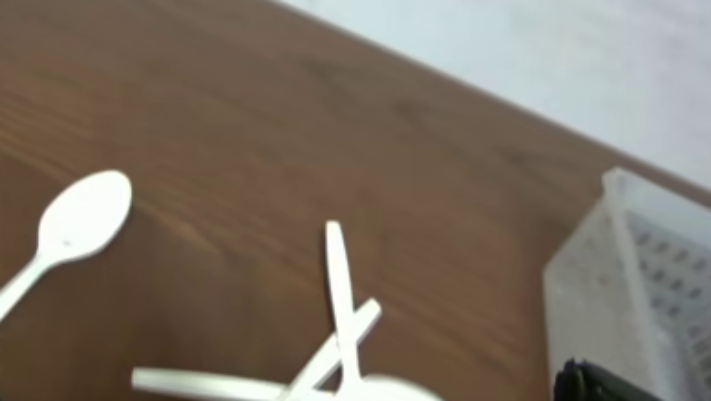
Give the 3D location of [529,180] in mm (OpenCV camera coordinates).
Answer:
(147, -18, 538)

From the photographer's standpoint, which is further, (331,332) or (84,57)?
(84,57)

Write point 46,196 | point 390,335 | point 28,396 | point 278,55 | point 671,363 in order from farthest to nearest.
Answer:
point 278,55, point 671,363, point 390,335, point 46,196, point 28,396

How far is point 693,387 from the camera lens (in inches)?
16.45

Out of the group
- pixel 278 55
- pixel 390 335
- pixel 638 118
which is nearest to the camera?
pixel 390 335

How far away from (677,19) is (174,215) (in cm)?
48.9

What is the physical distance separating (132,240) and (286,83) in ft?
0.738

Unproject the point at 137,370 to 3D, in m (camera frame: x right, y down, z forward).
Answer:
(-0.099, 0.077, 0.261)

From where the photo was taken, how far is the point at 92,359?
0.257 metres

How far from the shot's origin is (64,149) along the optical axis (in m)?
0.337

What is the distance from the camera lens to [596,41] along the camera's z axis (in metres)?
0.594

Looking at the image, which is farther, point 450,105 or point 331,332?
point 450,105

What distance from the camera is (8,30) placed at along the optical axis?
1.285 feet

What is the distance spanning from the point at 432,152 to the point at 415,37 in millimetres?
163

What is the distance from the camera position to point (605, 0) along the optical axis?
1.870 ft

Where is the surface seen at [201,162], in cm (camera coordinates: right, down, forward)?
(-10.1, -2.5, 38.1)

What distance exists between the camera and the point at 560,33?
1.944 feet

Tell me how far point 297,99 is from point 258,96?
3.4 centimetres

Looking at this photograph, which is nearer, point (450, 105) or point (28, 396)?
point (28, 396)

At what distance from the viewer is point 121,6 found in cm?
47.4

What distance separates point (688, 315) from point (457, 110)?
25.0cm

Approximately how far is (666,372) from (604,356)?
126 millimetres

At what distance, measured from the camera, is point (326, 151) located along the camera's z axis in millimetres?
447
